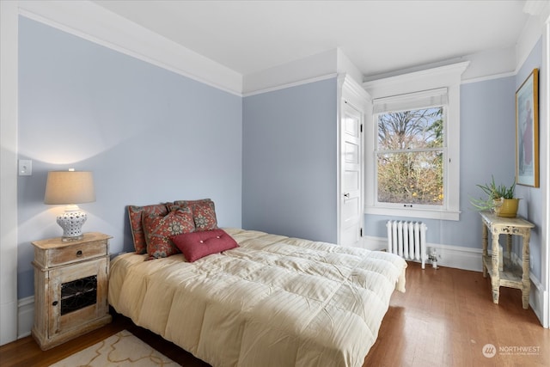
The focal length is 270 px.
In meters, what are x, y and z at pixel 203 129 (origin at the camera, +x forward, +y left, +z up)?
(3.44, 0.92, 0.69)

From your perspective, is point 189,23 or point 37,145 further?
point 189,23

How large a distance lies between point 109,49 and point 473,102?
13.6 feet

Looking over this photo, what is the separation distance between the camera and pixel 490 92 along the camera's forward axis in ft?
10.8

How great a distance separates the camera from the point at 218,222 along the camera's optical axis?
368 cm

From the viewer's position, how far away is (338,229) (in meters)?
3.21

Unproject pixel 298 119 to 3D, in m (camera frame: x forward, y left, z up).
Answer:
(3.50, -0.31, 0.84)

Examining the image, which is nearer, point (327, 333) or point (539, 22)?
point (327, 333)

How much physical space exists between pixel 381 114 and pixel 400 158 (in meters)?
0.72

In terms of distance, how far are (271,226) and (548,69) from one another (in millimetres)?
3121

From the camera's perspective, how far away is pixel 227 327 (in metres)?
1.51

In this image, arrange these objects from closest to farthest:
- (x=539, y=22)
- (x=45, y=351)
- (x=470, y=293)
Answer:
(x=45, y=351) → (x=539, y=22) → (x=470, y=293)

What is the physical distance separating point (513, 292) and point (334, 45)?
10.7 ft

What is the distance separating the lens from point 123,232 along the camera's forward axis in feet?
8.59

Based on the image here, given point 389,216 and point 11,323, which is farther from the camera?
point 389,216

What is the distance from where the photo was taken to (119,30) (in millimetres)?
2572

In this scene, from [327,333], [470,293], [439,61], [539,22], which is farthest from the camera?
[439,61]

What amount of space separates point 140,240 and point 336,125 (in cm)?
244

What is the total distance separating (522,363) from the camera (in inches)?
69.3

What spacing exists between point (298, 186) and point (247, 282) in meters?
1.87

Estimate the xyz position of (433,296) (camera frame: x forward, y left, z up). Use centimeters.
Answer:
(272, -160, -114)

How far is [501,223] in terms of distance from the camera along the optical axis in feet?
8.14

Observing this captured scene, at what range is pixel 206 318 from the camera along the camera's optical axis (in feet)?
5.28
